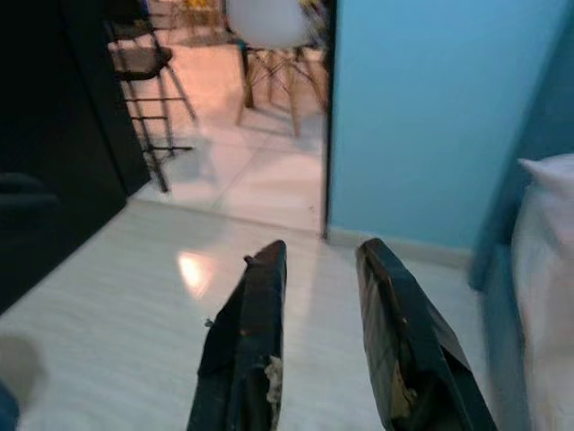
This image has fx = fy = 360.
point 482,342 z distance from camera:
86.8 cm
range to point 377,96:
85.0 cm
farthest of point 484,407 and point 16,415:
point 16,415
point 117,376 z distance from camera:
86.0 cm
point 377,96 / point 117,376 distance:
90.2 cm
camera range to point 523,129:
76.8 cm
